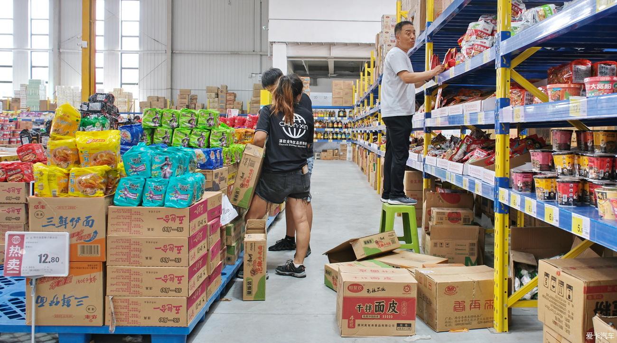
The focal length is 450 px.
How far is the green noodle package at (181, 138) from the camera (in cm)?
343.9
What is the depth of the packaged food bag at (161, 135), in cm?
341.4
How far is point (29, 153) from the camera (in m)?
3.725
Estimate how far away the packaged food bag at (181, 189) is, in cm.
222.9
